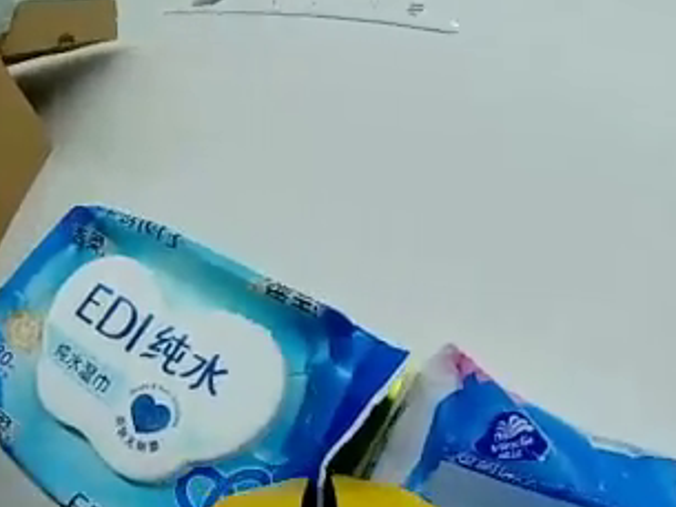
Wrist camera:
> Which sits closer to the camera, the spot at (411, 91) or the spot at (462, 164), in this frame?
the spot at (462, 164)
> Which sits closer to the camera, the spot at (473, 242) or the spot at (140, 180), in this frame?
the spot at (473, 242)
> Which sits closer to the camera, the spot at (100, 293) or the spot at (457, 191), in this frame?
the spot at (100, 293)
